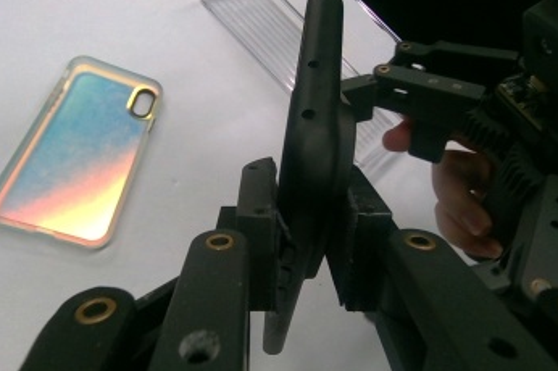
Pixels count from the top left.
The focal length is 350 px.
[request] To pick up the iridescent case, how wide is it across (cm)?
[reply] 7.5cm
